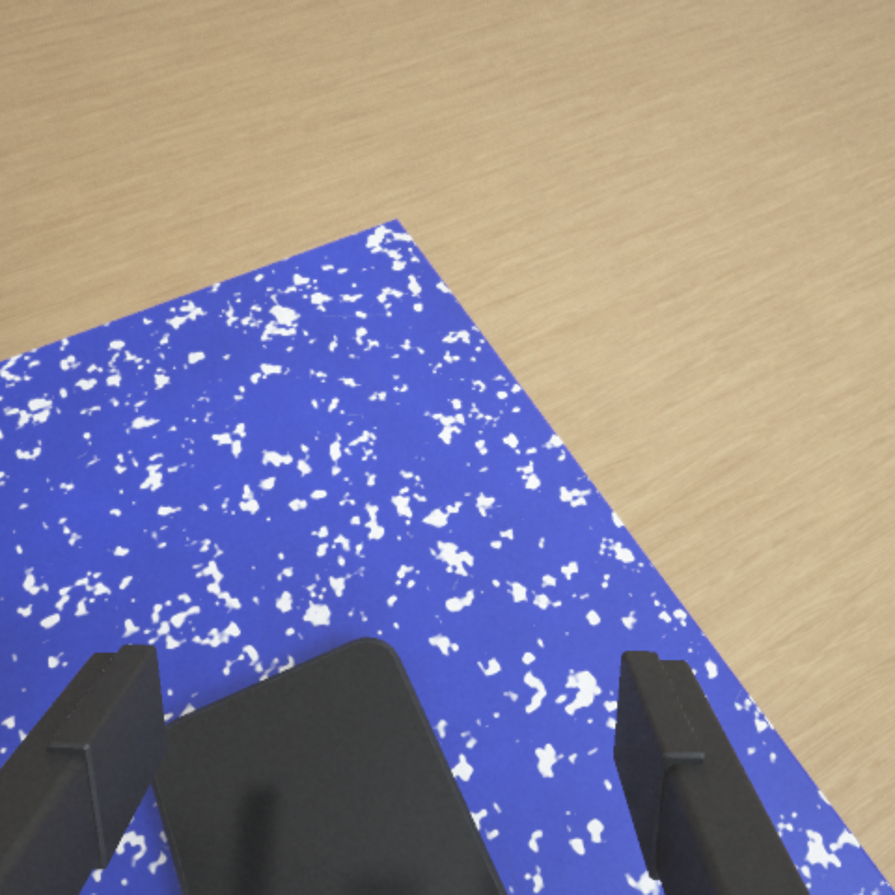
**Figure out the three-component gripper-frame offset to the spot at pixel (483,398). No need to be exact. Reply in plain English.**
You'd move 1 inch right, 1 inch up and 6 inches forward.

**How far must the arm move sideways so the gripper is aligned with the spot at pixel (282,304)? No need to be exact. Reply in plain English.**
Estimate: 2 inches left.

**Is the gripper currently to the right of the spot at pixel (455,493), so that it must move left? True or false?**
false

**how far forward must the claw go to be level with the spot at pixel (455,493)
No need to be exact. Reply in plain English.**
The spot at pixel (455,493): 5 inches.

**How far does the arm still need to advance before the fingertips are even with the spot at pixel (282,304)? No need to be exact. Reply in plain English.**
7 inches.

